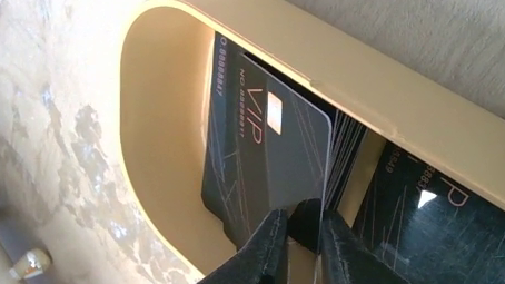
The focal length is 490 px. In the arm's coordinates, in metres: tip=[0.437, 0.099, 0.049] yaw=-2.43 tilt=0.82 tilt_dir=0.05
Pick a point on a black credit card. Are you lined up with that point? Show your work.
Black credit card: pixel (268, 146)
Where the gripper would land if it went straight down: (305, 219)
Gap right in the image ≈ -0.020 m
Gap up in the image ≈ 0.018 m
Image right, in the arm's axes = (cos(yaw), sin(yaw)) = (cos(-2.43), sin(-2.43)) = (-0.757, -0.653)
Image up, in the arm's axes = (-sin(yaw), cos(yaw)) = (0.653, -0.757)
Move = gap right × image right + gap up × image up = -0.020 × (-0.757, -0.653) + 0.018 × (0.653, -0.757) = (0.027, -0.001) m
New position = tip + move = (0.437, 0.099) + (0.027, -0.001) = (0.464, 0.098) m
Length of the move = √(0.027² + (-0.001)²) = 0.027 m
Lined up (within 0.02 m)? 0.027 ≥ 0.02, so no
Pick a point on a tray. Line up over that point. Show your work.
Tray: pixel (162, 107)
Where the gripper would land if it went straight down: (305, 219)
Gap right in the image ≈ -0.080 m
Gap up in the image ≈ 0.019 m
Image right, in the arm's axes = (cos(yaw), sin(yaw)) = (cos(-2.43), sin(-2.43)) = (-0.757, -0.653)
Image up, in the arm's axes = (-sin(yaw), cos(yaw)) = (0.653, -0.757)
Move = gap right × image right + gap up × image up = -0.080 × (-0.757, -0.653) + 0.019 × (0.653, -0.757) = (0.073, 0.038) m
New position = tip + move = (0.437, 0.099) + (0.073, 0.038) = (0.510, 0.137) m
Length of the move = √(0.073² + 0.038²) = 0.082 m
Lined up before moving (within 0.02 m)? 0.082 ≥ 0.02, so no
